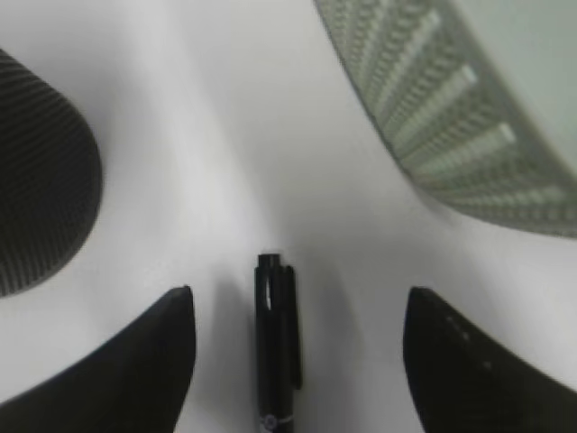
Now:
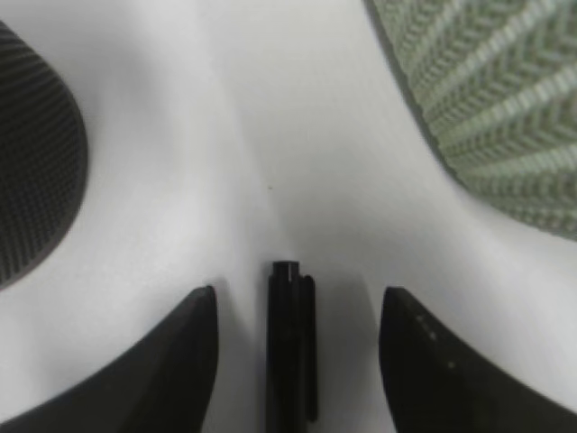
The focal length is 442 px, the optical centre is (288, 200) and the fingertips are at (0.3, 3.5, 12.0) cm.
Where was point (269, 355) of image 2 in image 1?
[257, 334]
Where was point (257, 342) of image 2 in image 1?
[248, 324]
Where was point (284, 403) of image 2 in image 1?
[271, 372]
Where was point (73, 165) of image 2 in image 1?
[88, 181]
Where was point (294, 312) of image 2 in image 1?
[276, 297]
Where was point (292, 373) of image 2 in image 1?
[277, 348]
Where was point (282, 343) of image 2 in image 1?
[267, 323]
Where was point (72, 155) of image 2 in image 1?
[86, 172]
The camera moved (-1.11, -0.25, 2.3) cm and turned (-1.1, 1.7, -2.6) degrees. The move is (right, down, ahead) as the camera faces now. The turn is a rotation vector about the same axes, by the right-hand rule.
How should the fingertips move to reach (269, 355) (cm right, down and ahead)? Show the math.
Same point in image 1: (257, 334)
Lens distortion: small
With the camera's turn undone = (257, 334) rotated by (1.1, -1.7, 2.6) degrees = (238, 323)
Parallax in y = 323 - 355 = -32 px
Pixels from centre = 323 - 200 = 123 px
Depth = (focal length × move down - pixels from centre × move ahead) / parallax = (442 × (-0.25) - 123 × 2.3) / (-32) = (-110.5 - 282.9) / (-32) = -393.4 / (-32) = 12.3 cm
Right of the camera = (x - centre x) × depth / focal length = (269 - 288) × 12.3 / 442 = -0.5 cm
Down from the camera = (y - centre y) × depth / focal length = (355 - 200) × 12.3 / 442 = 4.3 cm
Offset = (right, down, depth) - fingertips = (-0.5, 4.3, 12.3) - (0.3, 3.5, 12.0) = (-0.8, 0.8, 0.3) cm
Would the fingertips close on that exact spot? yes
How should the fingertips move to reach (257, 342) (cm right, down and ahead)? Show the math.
Same point in image 1: (248, 324)
Lens distortion: small
With the camera's turn undone = (248, 324) rotated by (1.1, -1.7, 2.6) degrees = (230, 313)
Parallax in y = 313 - 342 = -29 px
Pixels from centre = 313 - 200 = 113 px
Depth = (focal length × move down - pixels from centre × move ahead) / parallax = (442 × (-0.25) - 113 × 2.3) / (-29) = (-110.5 - 259.9) / (-29) = -370.4 / (-29) = 12.8 cm
Right of the camera = (x - centre x) × depth / focal length = (257 - 288) × 12.8 / 442 = -0.9 cm
Down from the camera = (y - centre y) × depth / focal length = (342 - 200) × 12.8 / 442 = 4.1 cm
Offset = (right, down, depth) - fingertips = (-0.9, 4.1, 12.8) - (0.3, 3.5, 12.0) = (-1.2, 0.6, 0.8) cm
Would the fingertips close on that exact spot? maybe
